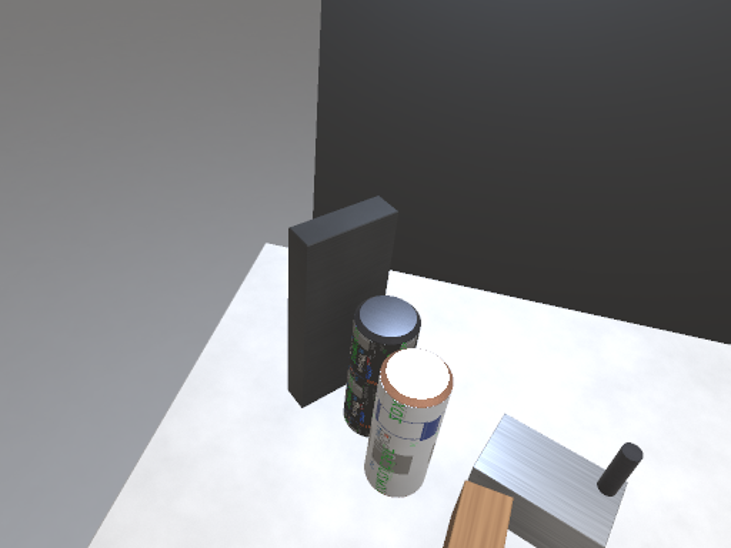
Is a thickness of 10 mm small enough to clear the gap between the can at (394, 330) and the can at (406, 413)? no
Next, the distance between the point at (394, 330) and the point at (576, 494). ~188 mm
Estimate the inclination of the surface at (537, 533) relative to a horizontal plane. ~90 degrees
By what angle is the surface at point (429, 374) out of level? ~0 degrees
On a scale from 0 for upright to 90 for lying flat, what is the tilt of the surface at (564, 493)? ~90 degrees
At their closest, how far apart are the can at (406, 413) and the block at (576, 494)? ~33 mm
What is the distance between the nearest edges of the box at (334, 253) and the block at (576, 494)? ~133 mm
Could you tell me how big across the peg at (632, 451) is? ~15 mm
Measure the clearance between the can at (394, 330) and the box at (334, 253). ~15 mm
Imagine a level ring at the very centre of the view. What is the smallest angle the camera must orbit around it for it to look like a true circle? ~48 degrees
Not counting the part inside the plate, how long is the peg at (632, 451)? ~51 mm
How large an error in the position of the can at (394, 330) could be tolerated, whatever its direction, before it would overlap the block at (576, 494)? ~78 mm
